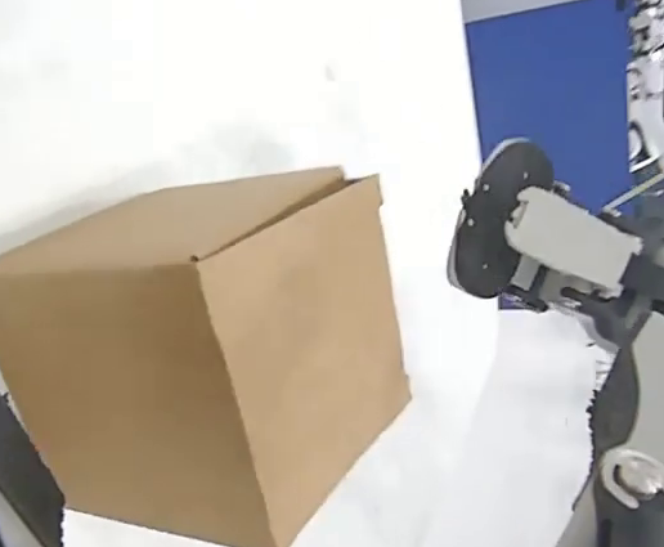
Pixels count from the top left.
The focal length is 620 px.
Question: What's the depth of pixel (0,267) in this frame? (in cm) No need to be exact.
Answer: 16 cm.

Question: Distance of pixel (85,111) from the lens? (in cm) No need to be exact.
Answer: 20 cm.

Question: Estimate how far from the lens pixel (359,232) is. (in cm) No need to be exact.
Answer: 18 cm.

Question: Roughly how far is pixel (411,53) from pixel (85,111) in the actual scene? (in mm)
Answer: 327 mm.

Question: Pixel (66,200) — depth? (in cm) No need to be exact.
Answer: 19 cm.

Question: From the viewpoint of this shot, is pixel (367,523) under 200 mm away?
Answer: No.

